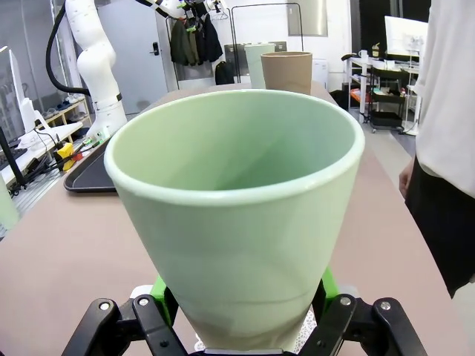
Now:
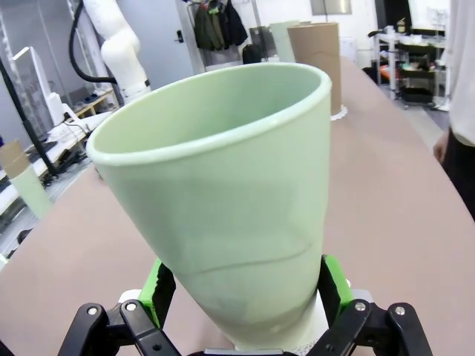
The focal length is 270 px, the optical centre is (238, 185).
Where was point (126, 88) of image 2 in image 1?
[98, 101]
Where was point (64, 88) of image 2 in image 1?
[37, 92]
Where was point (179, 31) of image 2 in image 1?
[155, 43]
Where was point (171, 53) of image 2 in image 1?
[145, 66]
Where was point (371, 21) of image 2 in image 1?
[346, 45]
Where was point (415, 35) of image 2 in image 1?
[388, 60]
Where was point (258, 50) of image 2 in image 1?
[231, 67]
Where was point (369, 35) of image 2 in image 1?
[342, 59]
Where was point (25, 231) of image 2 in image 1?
out of view
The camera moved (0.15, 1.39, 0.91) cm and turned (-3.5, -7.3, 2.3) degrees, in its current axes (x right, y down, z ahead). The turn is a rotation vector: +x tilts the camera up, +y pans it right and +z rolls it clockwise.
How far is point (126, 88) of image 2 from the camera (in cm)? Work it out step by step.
In image 1: (98, 101)
Lens distortion: too large to triangulate
Estimated depth ≈ 87.0 cm
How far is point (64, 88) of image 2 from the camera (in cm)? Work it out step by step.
In image 1: (37, 92)
Lens distortion: too large to triangulate
Estimated depth ≈ 291.5 cm
